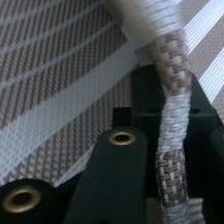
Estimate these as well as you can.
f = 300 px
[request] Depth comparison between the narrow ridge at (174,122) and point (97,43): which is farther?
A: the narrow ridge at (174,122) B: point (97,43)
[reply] B
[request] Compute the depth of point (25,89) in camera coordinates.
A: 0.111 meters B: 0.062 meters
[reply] A
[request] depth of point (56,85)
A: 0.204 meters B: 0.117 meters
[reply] B
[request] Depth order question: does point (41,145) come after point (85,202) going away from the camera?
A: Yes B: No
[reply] A
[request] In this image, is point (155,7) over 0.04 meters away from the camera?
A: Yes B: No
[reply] A
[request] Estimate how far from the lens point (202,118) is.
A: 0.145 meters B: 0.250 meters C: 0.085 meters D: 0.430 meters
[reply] C
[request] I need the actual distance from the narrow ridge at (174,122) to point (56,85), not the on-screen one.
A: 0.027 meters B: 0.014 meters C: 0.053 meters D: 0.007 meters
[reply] C
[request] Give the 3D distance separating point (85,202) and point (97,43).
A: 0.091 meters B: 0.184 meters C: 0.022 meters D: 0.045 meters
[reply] A
